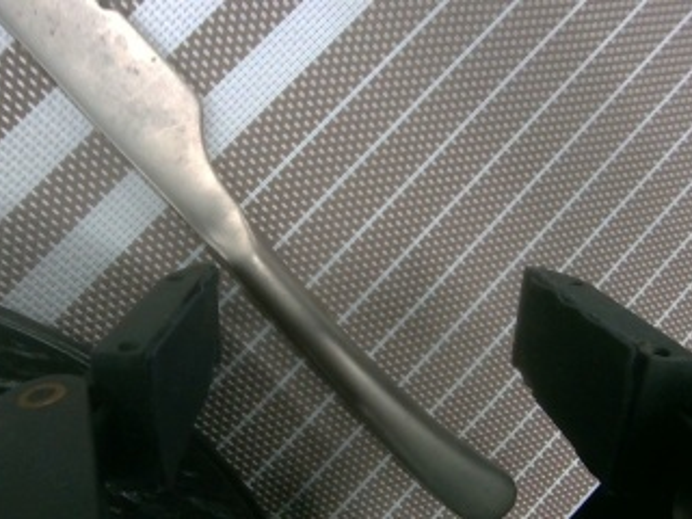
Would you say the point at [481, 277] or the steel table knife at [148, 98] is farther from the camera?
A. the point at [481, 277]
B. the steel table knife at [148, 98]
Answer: A.
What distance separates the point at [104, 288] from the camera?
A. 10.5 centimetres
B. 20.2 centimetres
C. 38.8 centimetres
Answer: A.
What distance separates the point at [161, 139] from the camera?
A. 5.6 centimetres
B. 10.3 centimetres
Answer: B.
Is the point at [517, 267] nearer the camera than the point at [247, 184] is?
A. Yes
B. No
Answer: B.
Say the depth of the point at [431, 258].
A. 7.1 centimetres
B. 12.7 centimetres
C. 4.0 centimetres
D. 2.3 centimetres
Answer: B.
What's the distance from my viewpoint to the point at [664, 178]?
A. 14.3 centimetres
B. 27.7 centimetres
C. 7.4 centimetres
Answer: A.
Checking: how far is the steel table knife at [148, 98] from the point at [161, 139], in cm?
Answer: 0.9 centimetres
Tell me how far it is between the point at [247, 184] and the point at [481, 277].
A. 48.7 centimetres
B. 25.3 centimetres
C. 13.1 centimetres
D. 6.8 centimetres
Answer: D.
